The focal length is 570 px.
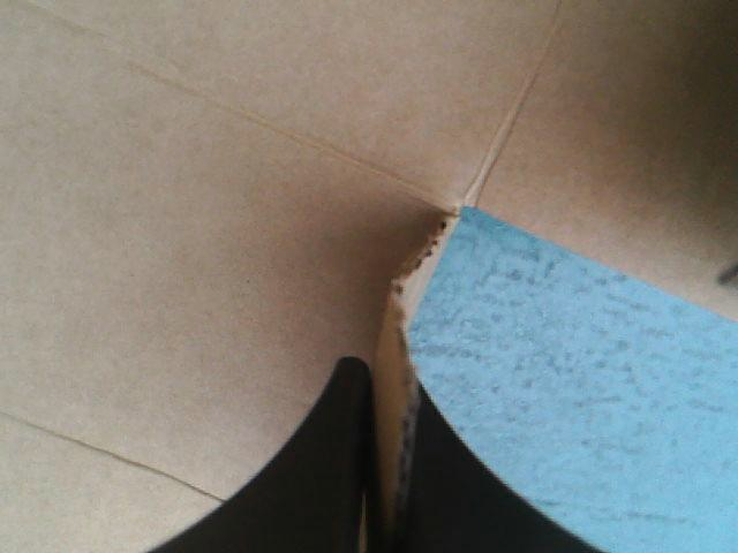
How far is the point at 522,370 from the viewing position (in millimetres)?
197

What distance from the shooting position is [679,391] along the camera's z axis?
208mm

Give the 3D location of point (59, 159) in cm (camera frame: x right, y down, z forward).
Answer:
(-9.0, -2.6, 16.8)

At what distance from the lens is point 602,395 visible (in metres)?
0.204

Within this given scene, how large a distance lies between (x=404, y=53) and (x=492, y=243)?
67 millimetres

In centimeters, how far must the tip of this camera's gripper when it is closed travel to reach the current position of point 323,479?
4.8

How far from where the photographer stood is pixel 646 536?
22.1 centimetres

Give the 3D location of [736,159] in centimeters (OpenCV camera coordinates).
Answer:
(12.5, -3.1, 19.5)

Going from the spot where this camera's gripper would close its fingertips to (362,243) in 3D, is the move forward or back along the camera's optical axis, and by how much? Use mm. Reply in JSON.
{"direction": "forward", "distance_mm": 64}

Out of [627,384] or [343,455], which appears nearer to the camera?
[343,455]

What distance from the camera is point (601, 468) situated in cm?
21.1

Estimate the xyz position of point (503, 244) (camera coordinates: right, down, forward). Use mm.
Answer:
(45, -2, 187)

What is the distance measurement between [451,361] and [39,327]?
130 mm

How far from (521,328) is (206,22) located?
138 millimetres

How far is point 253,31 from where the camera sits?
0.169m

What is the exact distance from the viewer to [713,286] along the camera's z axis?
8.08 inches

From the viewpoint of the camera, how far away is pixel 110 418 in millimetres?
185

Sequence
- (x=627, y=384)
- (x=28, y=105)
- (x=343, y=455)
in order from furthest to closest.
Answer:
(x=627, y=384)
(x=28, y=105)
(x=343, y=455)

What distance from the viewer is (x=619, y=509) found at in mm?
216

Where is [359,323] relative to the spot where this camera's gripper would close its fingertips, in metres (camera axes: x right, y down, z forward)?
(-0.004, -0.007, 0.069)

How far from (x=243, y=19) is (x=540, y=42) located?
3.63 inches

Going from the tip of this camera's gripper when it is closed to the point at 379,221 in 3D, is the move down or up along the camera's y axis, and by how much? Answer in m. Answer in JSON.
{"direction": "up", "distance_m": 0.041}

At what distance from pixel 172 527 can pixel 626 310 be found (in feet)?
0.566

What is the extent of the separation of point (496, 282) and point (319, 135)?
7.5cm

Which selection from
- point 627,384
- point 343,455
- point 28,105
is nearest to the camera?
point 343,455

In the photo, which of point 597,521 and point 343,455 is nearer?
point 343,455
